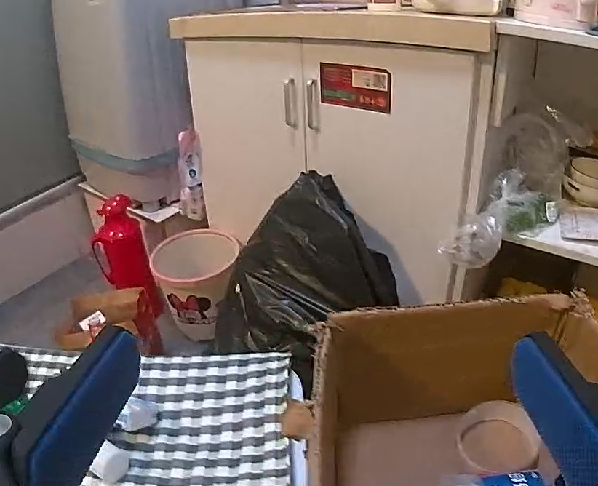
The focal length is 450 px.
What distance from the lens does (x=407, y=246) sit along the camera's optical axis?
2.795 ft

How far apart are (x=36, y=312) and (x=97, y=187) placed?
464 millimetres

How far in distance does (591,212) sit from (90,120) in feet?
4.23

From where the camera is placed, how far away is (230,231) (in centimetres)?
117.9

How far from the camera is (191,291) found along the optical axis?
1.06 metres

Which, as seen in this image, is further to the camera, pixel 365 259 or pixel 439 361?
pixel 365 259

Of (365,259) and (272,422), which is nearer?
(272,422)

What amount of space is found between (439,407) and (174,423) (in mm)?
247

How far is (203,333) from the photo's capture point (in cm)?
112.8

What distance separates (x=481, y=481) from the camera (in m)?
0.29

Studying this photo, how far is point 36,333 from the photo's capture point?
120.0 cm

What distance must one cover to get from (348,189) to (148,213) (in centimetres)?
61.2

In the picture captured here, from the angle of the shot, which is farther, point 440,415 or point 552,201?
point 552,201

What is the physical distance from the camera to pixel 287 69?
82.6 centimetres

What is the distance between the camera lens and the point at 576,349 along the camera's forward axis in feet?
1.06

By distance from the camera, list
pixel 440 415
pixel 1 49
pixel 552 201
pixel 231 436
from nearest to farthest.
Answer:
pixel 231 436 < pixel 440 415 < pixel 552 201 < pixel 1 49

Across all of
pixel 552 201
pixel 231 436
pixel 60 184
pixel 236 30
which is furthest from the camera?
pixel 60 184

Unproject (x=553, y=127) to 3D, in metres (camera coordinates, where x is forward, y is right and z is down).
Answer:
(0.703, 0.462, -0.202)

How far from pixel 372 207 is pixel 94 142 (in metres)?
0.86

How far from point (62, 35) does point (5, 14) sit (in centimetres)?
22.5

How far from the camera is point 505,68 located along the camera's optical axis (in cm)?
61.1

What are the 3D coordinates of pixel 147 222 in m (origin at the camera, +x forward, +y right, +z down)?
(1.196, -0.420, -0.052)

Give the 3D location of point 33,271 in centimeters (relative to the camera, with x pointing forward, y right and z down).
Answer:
(138.9, -93.5, 11.7)
